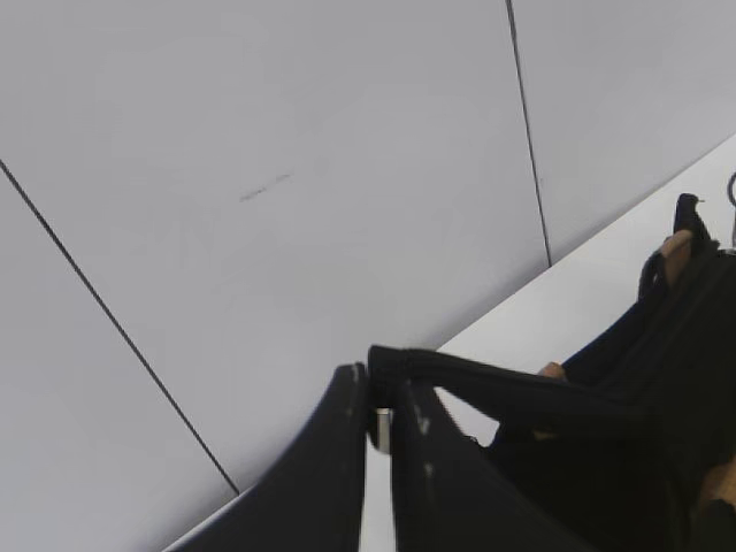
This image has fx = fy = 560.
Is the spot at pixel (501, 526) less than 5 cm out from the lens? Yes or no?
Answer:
no
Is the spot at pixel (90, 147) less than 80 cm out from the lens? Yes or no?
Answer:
yes
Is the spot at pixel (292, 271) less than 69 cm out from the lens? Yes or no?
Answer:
yes
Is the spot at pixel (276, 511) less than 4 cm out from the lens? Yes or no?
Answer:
no
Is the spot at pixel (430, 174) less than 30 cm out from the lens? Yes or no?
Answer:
no
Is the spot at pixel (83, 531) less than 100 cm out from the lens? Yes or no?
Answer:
yes
